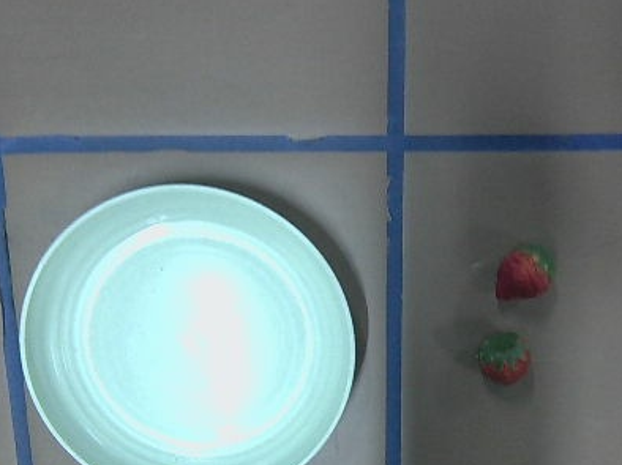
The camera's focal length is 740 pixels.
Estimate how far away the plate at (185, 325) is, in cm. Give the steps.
Actual size ≈ 19.7 cm
Edge pixels: (21, 342), (352, 342)
Apparent size = 352 − 21 = 331 px
Distance = focal length × actual size ÷ apparent size = 740 × 19.7 ÷ 331 = 44.0 cm
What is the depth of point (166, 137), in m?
0.43
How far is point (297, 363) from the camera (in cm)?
45.6
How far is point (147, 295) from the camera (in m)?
0.45
